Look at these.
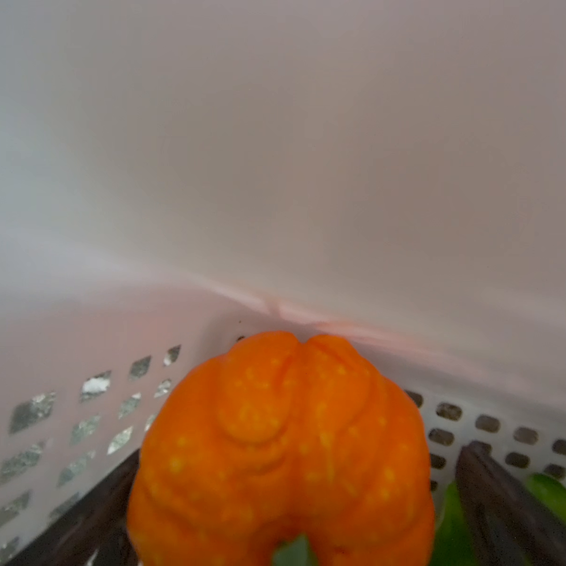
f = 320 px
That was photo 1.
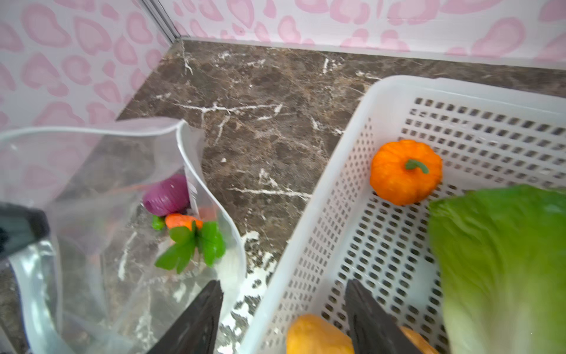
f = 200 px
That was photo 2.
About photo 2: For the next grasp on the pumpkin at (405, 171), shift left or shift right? right
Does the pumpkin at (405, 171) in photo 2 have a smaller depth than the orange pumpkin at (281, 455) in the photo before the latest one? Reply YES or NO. NO
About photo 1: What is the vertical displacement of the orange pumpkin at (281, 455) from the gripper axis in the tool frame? up 2.4 cm
